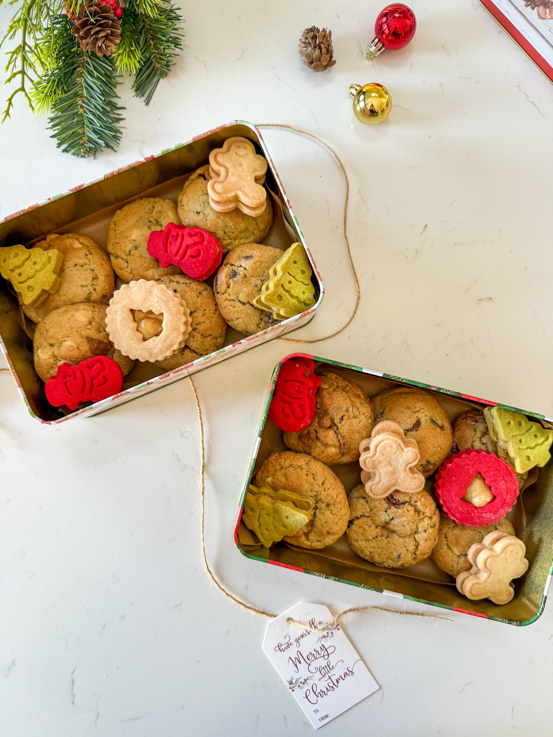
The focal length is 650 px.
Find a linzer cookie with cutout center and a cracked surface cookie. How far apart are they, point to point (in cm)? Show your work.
Linzer cookie with cutout center: pixel (147, 320), depth ≈ 45.9 cm
Cracked surface cookie: pixel (74, 339), depth ≈ 46.2 cm
Gap across the image ≈ 5.4 cm
Depth gap = 46.2 - 45.9 = 0.3 cm
Total distance = √(gap across the image² + depth gap²) = √(5.4² + 0.3²) = 5.4 cm
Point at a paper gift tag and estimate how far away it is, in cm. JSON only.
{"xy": [318, 663], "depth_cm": 49.6}
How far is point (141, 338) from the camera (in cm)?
45.6
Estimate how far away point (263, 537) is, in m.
0.448
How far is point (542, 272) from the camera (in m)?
0.528
